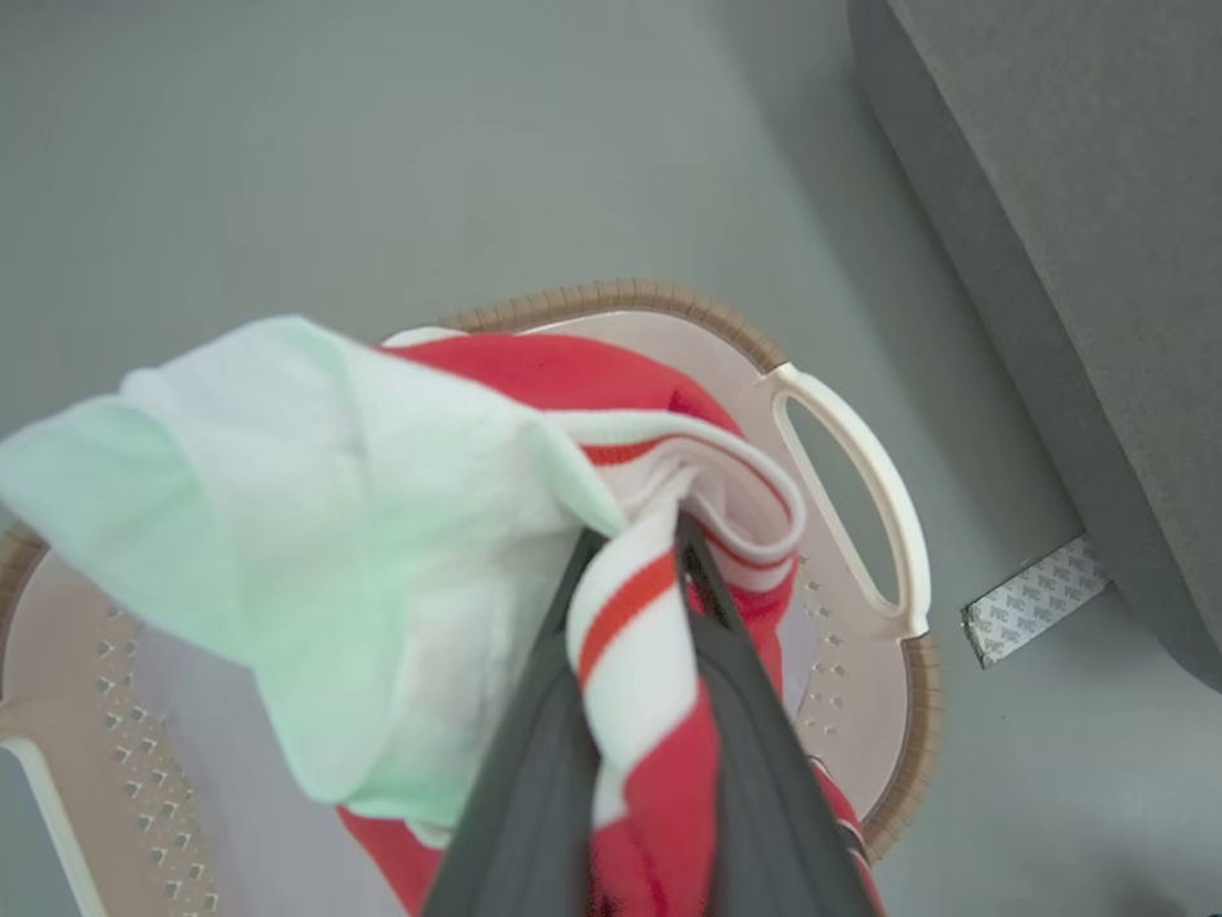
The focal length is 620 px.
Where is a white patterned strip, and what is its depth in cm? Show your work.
Pixel: (1034, 599)
Edges: (1016, 573), (1051, 626)
Apparent size = √((1051 - 1016)² + (626 - 573)²) = 64 px
Actual size ≈ 4.5 cm
Distance from the camera = focal length · actual size / apparent size = 620 · 4.5 / 64 = 43.6 cm
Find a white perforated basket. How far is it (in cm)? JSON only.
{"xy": [875, 696], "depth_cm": 25.0}
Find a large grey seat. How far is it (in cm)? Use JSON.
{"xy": [1212, 256], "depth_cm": 26.2}
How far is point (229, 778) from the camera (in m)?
0.26
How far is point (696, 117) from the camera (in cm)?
45.2
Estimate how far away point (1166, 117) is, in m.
0.26
